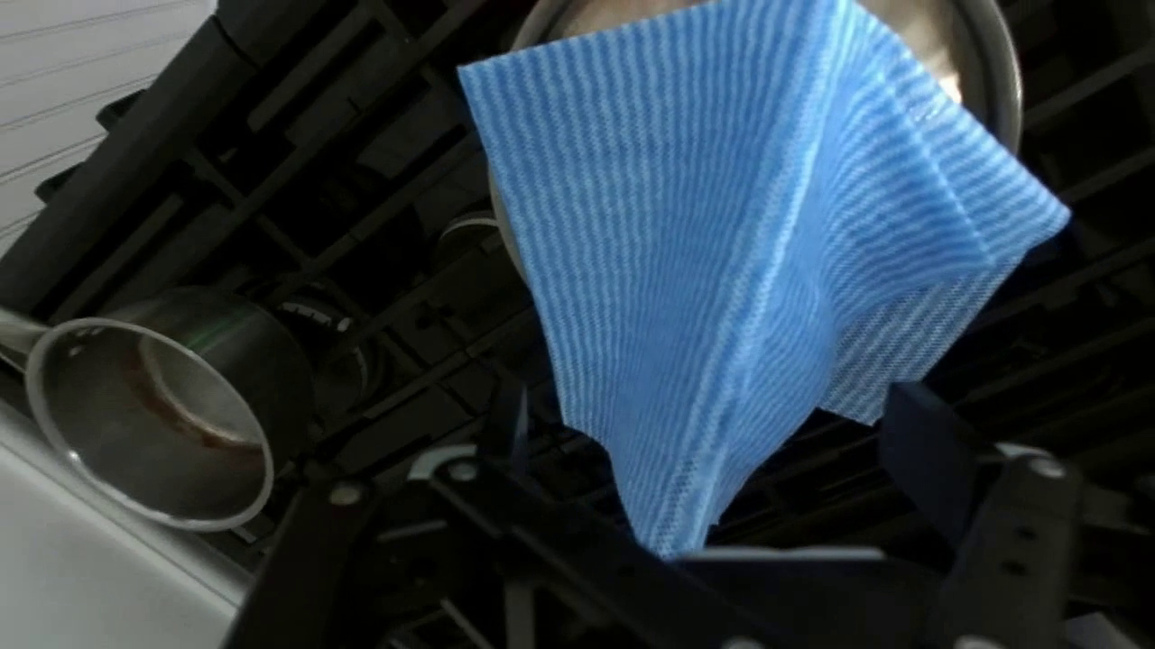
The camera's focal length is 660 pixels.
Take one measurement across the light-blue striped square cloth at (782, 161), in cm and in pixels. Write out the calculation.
Physical size ≈ 17.1 cm
Endpoints: (545, 333), (918, 63)
Size in pixels = sqrt((918 - 545)^2 + (333 - 63)^2) = 460 px
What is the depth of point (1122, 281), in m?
0.373
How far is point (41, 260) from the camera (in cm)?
44.5
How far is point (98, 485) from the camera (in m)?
0.426
